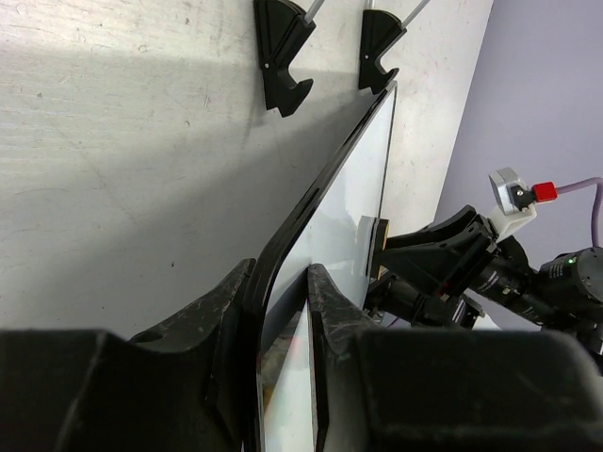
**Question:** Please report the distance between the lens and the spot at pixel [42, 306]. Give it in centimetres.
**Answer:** The depth is 18.9 cm.

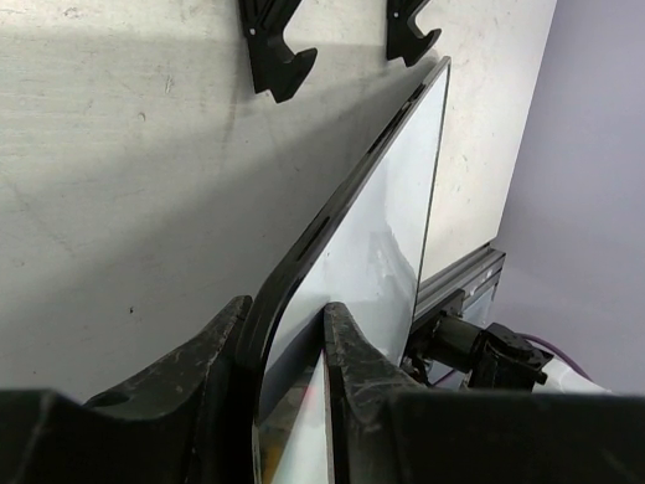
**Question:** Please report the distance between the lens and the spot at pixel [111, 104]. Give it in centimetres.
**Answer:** The depth is 20.0 cm.

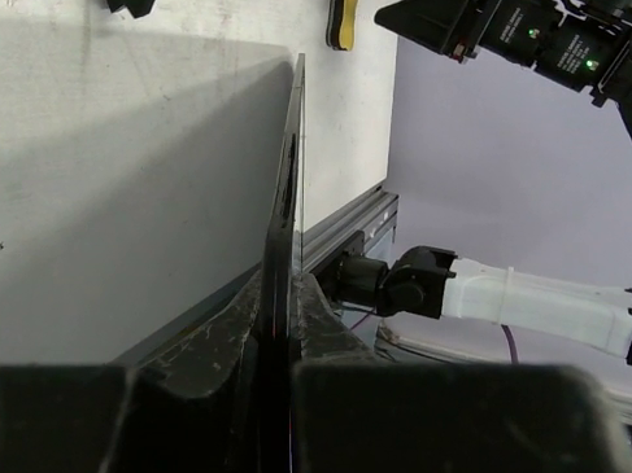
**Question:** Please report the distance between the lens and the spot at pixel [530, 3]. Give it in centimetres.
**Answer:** The depth is 44.9 cm.

